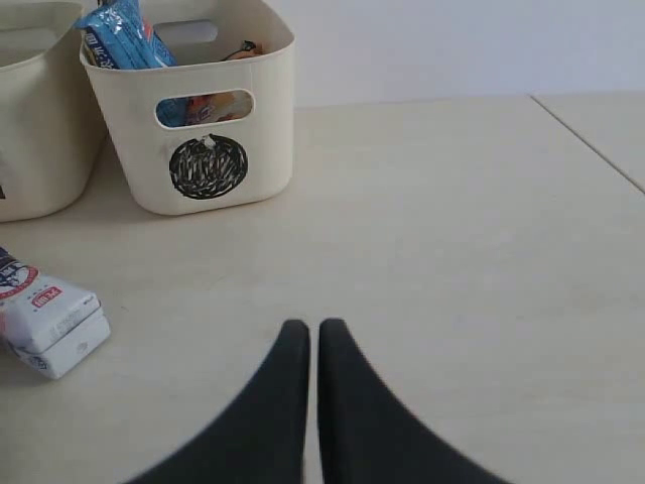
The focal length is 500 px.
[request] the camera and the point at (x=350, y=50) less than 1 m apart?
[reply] yes
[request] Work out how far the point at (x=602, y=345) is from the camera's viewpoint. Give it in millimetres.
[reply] The depth is 339 mm.
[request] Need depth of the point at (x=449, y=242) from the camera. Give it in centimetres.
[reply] Maybe 43.1 cm.
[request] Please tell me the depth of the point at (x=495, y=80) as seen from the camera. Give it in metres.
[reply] Depth: 0.665 m.
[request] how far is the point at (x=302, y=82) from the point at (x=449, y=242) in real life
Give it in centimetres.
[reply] The distance is about 32.2 cm.
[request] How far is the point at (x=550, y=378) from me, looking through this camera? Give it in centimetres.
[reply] 31.8 cm, roughly.
